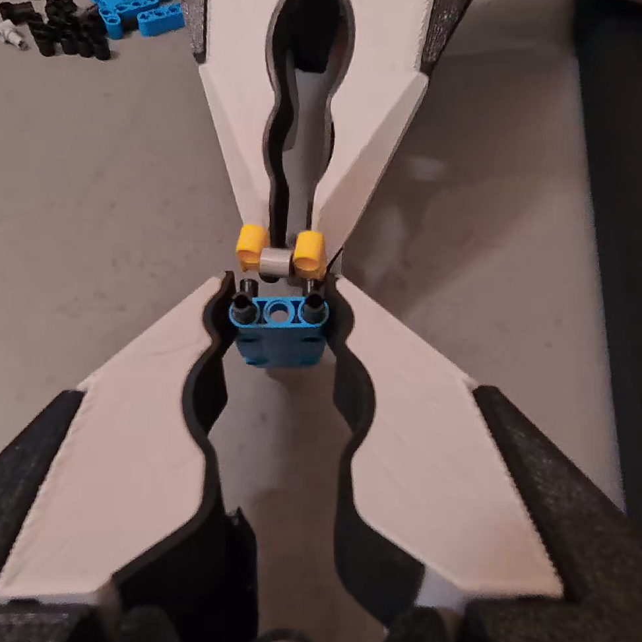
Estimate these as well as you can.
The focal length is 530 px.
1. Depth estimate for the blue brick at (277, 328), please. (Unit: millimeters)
~127 mm
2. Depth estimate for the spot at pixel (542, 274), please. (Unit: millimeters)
~223 mm
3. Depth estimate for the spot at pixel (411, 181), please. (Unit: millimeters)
~239 mm
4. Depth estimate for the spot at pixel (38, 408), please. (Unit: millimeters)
~169 mm
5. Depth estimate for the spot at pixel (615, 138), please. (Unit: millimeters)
~248 mm
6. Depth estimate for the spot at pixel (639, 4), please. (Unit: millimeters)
~291 mm
